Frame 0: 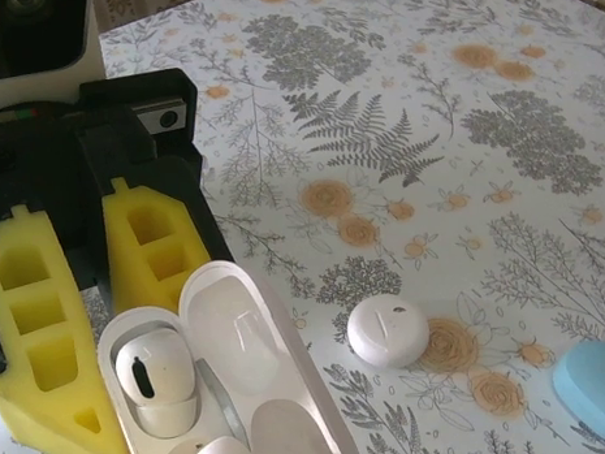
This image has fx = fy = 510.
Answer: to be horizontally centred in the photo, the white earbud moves right.
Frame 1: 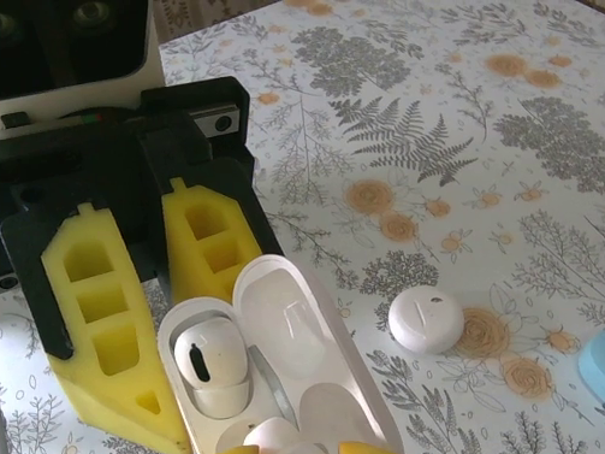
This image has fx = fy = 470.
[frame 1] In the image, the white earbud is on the left.
